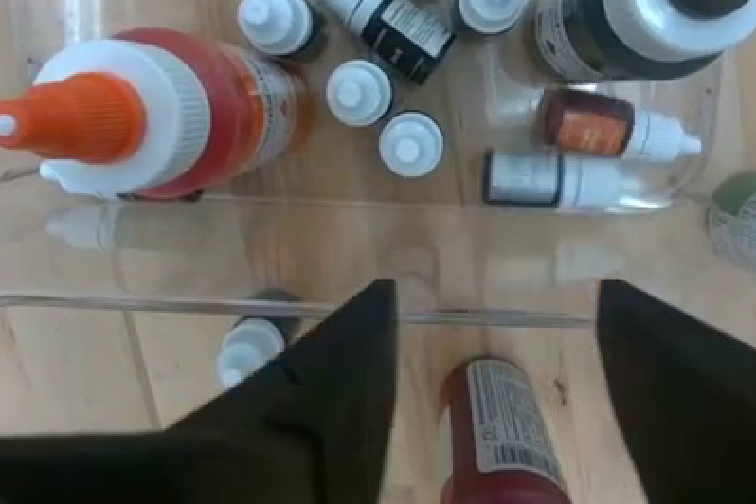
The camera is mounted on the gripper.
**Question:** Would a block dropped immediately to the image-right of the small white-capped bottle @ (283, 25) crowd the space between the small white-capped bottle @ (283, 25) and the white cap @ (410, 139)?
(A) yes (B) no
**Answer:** A

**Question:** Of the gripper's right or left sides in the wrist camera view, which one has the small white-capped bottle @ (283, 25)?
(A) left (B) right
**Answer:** A

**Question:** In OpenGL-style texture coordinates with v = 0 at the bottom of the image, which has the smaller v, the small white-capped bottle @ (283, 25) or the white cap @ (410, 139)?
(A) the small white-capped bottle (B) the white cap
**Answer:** B

